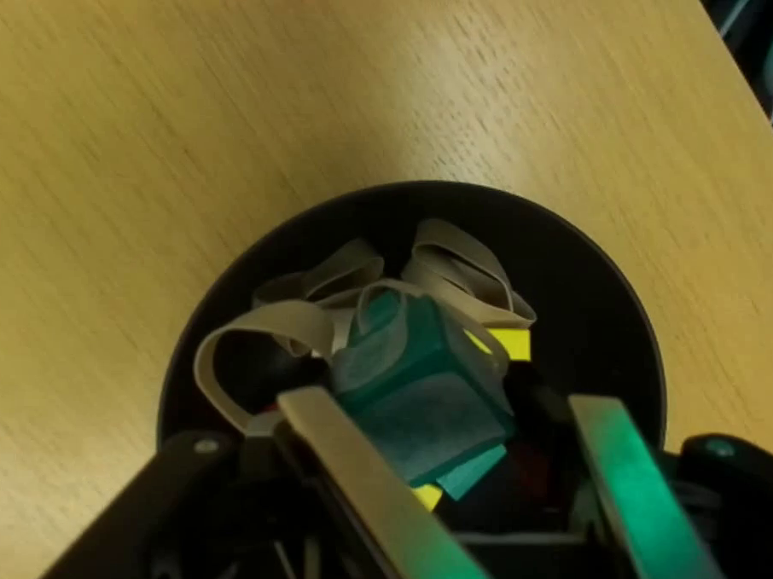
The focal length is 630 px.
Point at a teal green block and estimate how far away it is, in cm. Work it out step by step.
Position in the image: (416, 385)
Edges: (369, 326), (476, 454)
Apparent span = √((476 - 369)² + (454 - 326)²) = 167 px
True span ≈ 3.9 cm
Distance = focal length · true span / apparent span = 630 · 3.9 / 167 = 14.7 cm
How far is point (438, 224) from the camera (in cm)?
22.9
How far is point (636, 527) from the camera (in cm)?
8.9
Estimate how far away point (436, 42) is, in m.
0.252
